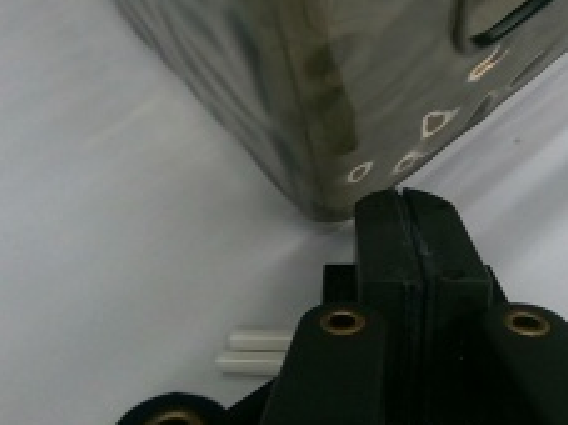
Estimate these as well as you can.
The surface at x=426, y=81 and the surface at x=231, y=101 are 40mm apart.
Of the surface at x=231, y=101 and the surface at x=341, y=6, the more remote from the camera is the surface at x=231, y=101.
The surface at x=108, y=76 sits 160mm from the camera.
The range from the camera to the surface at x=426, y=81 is 99mm.
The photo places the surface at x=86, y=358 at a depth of 126mm.
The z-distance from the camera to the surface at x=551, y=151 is 124mm.
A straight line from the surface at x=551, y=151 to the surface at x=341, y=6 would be 80mm long.
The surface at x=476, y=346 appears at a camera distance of 70mm.
